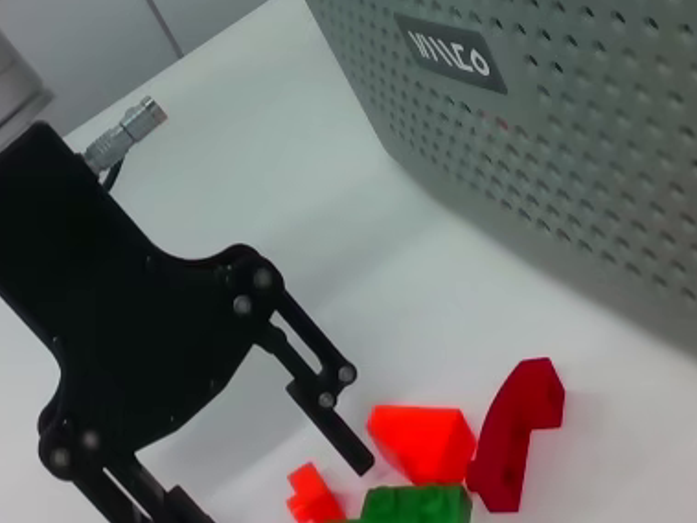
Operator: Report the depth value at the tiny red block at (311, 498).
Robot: around 0.357 m
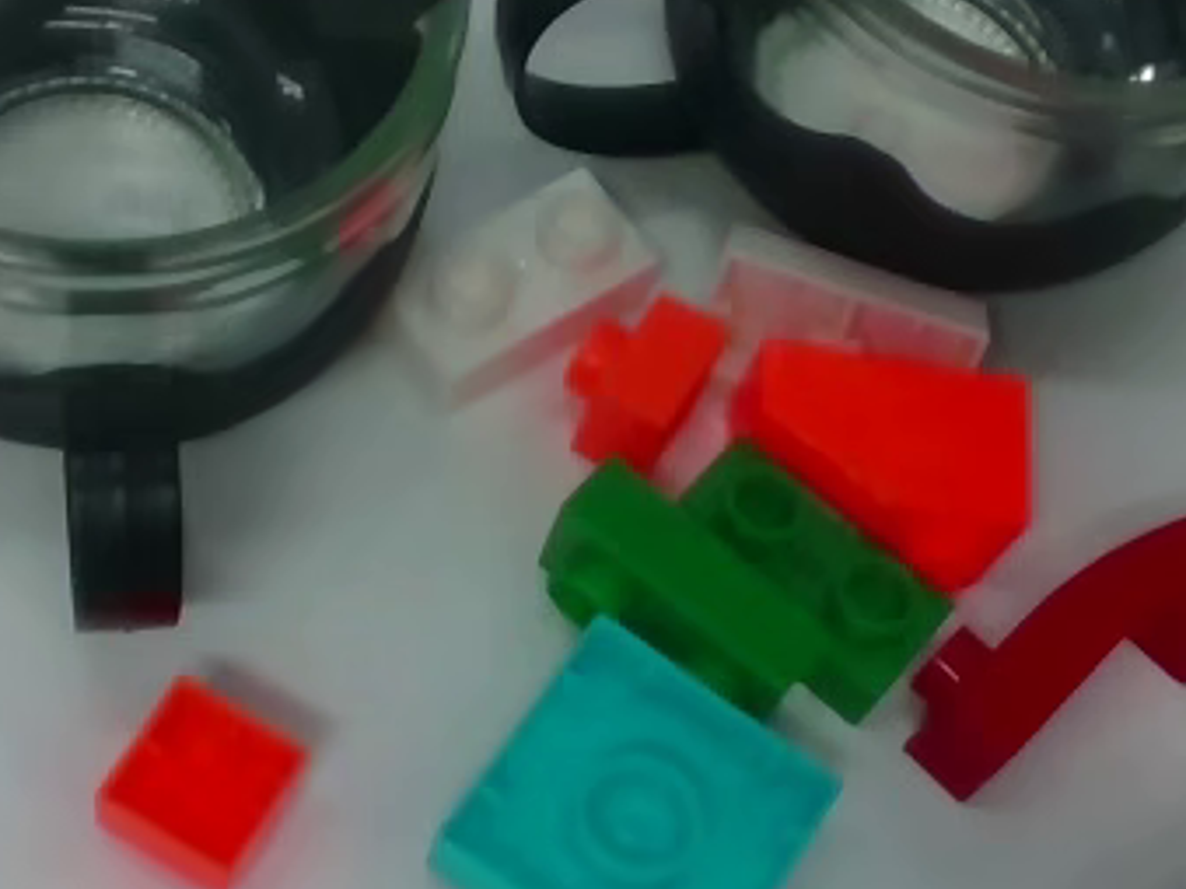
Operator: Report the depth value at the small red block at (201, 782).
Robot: around 0.210 m
